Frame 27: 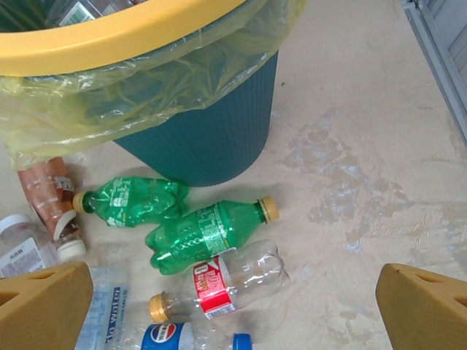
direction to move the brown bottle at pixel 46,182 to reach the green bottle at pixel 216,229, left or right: right
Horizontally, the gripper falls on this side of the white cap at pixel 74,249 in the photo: right
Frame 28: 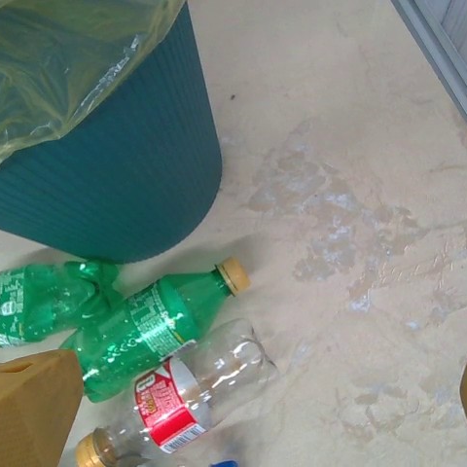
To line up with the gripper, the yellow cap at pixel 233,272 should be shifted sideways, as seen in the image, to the right.
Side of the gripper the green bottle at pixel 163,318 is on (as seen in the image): left
